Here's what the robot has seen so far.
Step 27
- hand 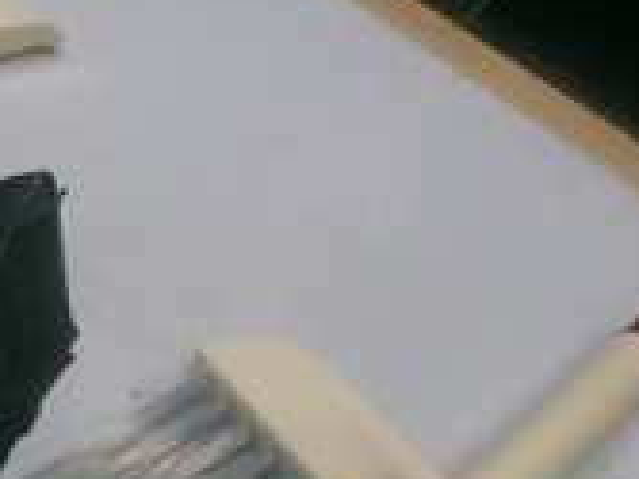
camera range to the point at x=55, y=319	9.8 cm
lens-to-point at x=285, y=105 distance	39.0 cm
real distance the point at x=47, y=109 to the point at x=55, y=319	25.6 cm
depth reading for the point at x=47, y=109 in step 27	33.3 cm
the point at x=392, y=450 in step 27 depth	22.7 cm
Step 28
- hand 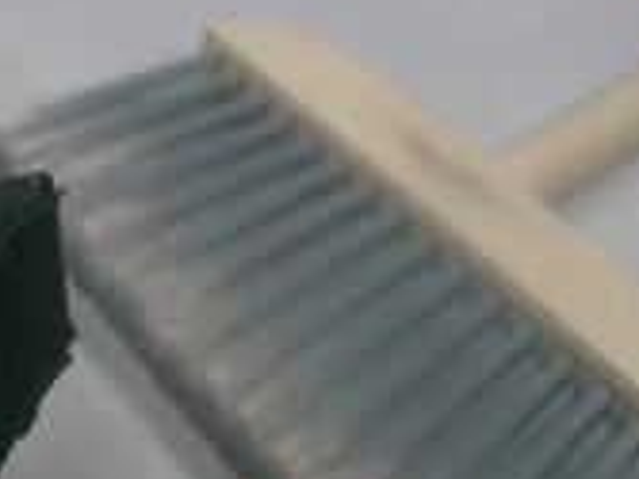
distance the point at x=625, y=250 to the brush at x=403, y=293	9.4 cm
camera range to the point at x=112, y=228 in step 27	29.3 cm
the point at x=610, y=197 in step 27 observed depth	41.8 cm
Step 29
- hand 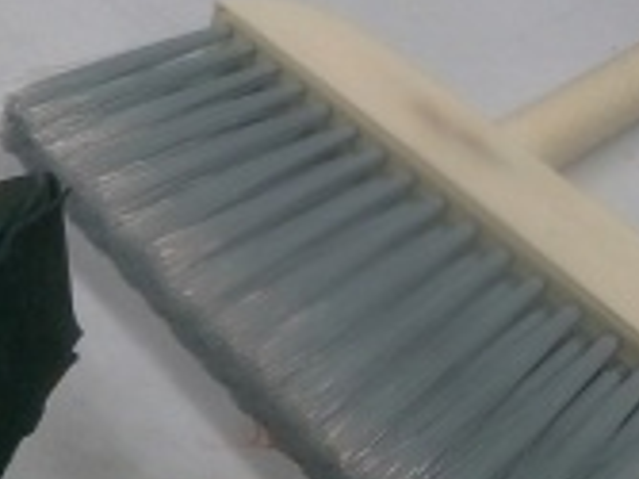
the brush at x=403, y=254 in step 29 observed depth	18.1 cm
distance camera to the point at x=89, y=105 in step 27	34.3 cm
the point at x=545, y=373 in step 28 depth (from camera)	17.2 cm
